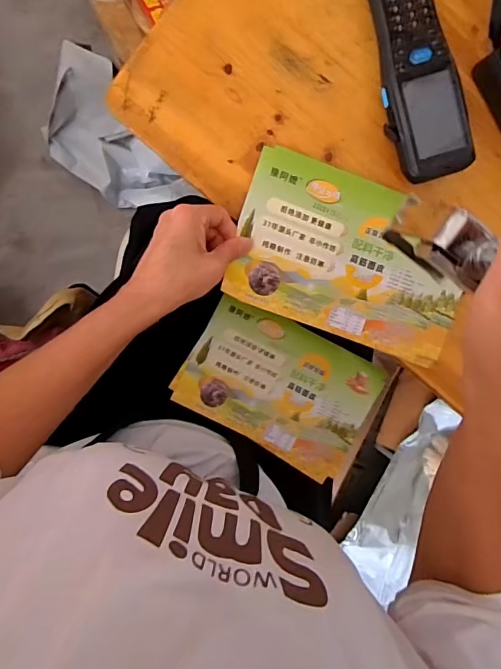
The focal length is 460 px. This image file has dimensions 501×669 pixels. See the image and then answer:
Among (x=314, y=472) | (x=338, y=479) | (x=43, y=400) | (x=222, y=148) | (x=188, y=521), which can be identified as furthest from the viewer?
(x=338, y=479)

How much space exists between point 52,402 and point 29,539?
14.4 centimetres

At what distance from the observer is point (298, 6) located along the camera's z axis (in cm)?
40.7

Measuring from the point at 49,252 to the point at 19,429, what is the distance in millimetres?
638

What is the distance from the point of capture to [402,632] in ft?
1.063

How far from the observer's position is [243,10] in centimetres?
40.2

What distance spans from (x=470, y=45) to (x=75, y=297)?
17.66 inches

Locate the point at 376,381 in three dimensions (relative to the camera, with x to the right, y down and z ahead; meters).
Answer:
(0.148, 0.055, 0.536)

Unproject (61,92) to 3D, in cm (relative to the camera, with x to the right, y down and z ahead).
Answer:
(-31.6, -40.5, 76.5)

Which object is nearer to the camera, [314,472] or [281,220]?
[281,220]

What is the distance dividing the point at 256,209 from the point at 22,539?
1.030 feet

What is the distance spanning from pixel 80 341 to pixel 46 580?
0.603 ft

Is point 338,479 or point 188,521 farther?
point 338,479

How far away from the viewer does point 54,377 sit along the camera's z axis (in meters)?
0.350

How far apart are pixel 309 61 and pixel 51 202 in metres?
0.616

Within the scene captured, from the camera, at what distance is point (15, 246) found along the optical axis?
893 millimetres

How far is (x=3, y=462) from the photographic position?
0.352 meters

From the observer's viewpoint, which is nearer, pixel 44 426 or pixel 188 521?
pixel 188 521

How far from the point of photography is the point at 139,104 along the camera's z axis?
40.9cm

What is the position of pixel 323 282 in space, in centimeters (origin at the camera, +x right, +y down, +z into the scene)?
(7.0, -5.0, 43.9)

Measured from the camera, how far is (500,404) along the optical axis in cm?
27.0

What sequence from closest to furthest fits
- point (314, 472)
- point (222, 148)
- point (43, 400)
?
point (43, 400) < point (222, 148) < point (314, 472)

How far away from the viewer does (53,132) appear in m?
0.797
